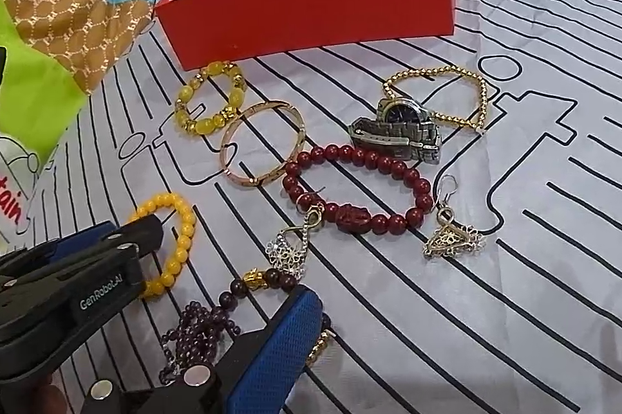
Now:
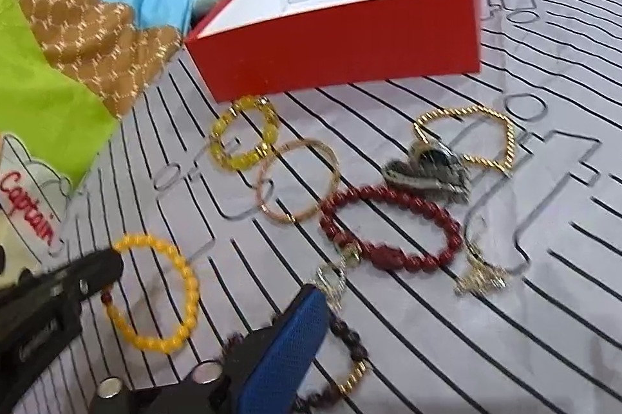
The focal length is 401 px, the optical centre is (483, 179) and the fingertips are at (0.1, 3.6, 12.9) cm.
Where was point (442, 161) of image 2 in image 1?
[411, 117]
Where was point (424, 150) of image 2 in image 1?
[392, 105]
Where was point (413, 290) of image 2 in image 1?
[379, 253]
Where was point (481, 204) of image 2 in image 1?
[452, 164]
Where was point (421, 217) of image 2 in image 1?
[389, 177]
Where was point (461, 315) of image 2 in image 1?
[431, 279]
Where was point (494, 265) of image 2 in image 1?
[466, 226]
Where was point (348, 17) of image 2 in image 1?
out of view
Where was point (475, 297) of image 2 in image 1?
[445, 259]
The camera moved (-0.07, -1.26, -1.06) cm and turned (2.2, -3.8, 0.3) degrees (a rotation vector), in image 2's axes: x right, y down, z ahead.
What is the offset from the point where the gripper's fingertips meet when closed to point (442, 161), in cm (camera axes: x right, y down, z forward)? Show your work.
Same point in image 1: (411, 117)
Lens distortion: small
Corrected for the turn = (411, 117) rotated by (-2.2, 3.8, -0.3) degrees = (438, 134)
Parallax in y = 134 - 161 = -27 px
Pixels from centre = 134 - 179 = -45 px
Depth = (focal length · move down - pixels from centre · move ahead) / parallax = (401 · (-1.26) - (-45) · (-1.06)) / (-27) = (-505.26 - 47.7) / (-27) = -552.96 / (-27) = 20.5 cm
Right of the camera = (x - centre x) · depth / focal length = (442 - 483) · 20.5 / 401 = -2.1 cm
Down from the camera = (y - centre y) · depth / focal length = (161 - 179) · 20.5 / 401 = -0.9 cm
From the fingertips = (right, down, depth) - fingertips = (-2.1, -0.9, 20.5) - (0.1, 3.6, 12.9) = (-2.2, -4.5, 7.6) cm
If I closed now, would that point be between the fingertips? no
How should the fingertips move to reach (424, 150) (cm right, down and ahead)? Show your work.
Same point in image 1: (392, 105)
Lens distortion: small
Corrected for the turn = (392, 105) rotated by (-2.2, 3.8, -0.3) degrees = (420, 122)
Parallax in y = 122 - 150 = -28 px
Pixels from centre = 122 - 179 = -57 px
Depth = (focal length · move down - pixels from centre · move ahead) / parallax = (401 · (-1.26) - (-57) · (-1.06)) / (-28) = (-505.26 - 60.42) / (-28) = -565.68 / (-28) = 20.2 cm
Right of the camera = (x - centre x) · depth / focal length = (424 - 483) · 20.2 / 401 = -3.0 cm
Down from the camera = (y - centre y) · depth / focal length = (150 - 179) · 20.2 / 401 = -1.5 cm
From the fingertips = (right, down, depth) - fingertips = (-3.0, -1.5, 20.2) - (0.1, 3.6, 12.9) = (-3.1, -5.1, 7.3) cm
If I closed now, would that point be between the fingertips? no
